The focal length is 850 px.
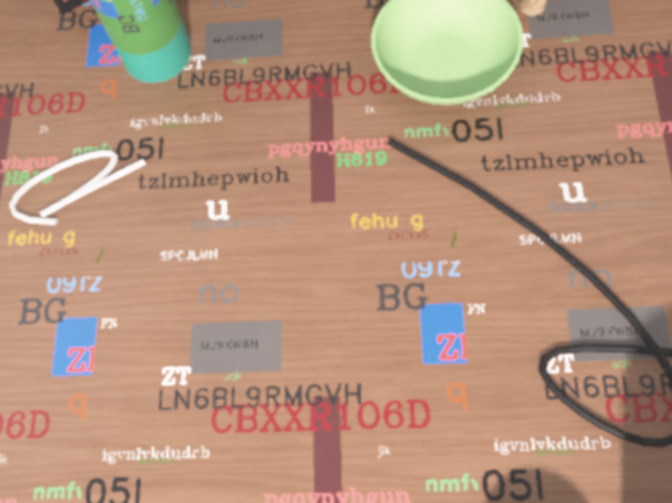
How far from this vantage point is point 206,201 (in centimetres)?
66.2

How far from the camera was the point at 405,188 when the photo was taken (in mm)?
655

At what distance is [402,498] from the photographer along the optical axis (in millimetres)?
567

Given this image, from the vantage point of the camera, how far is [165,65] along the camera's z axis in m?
0.692

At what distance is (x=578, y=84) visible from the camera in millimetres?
680

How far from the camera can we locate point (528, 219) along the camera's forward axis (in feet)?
2.095
